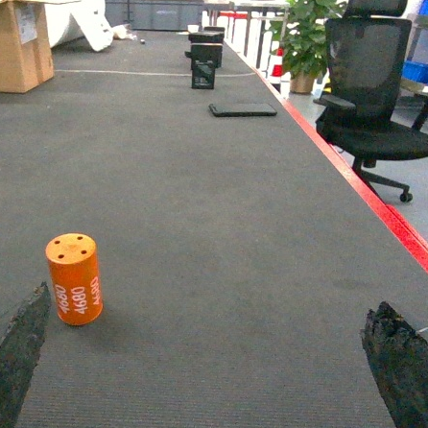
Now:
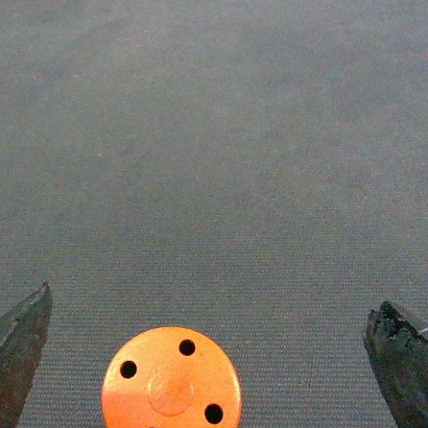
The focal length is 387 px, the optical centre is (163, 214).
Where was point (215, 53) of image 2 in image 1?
[147, 156]
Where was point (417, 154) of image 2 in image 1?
[241, 210]
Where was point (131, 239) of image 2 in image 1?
hidden
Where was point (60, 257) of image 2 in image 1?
[35, 243]
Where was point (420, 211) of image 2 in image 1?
[229, 233]
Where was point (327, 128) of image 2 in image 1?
[197, 196]
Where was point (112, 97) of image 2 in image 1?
[79, 176]
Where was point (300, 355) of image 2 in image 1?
[144, 282]
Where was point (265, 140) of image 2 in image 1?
[160, 200]
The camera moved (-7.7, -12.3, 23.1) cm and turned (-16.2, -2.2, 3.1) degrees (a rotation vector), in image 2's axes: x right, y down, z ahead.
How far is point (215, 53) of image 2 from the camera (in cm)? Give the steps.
In image 1: (147, 156)
Lens distortion: small
Corrected for the turn = (147, 156) rotated by (16.2, 2.2, -3.1) degrees = (155, 37)
Parallax in x = 155 − 215 = -60 px
Pixels from centre = 155 − 163 = -8 px
Depth = (focal length × move right − pixels from centre × move ahead) / parallax = (387 × (-7.7) − (-8) × 23.1) / (-60) = (-2979.9 − (-184.8)) / (-60) = -2795.1 / (-60) = 46.6 cm
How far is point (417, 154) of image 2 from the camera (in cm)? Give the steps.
In image 1: (241, 210)
Lens distortion: small
Corrected for the turn = (241, 210) rotated by (16.2, 2.2, -3.1) degrees = (257, 92)
Parallax in x = 257 − 417 = -160 px
Pixels from centre = 257 − 163 = 94 px
Depth = (focal length × move right − pixels from centre × move ahead) / parallax = (387 × (-7.7) − 94 × 23.1) / (-160) = (-2979.9 − 2171.4) / (-160) = -5151.3 / (-160) = 32.2 cm
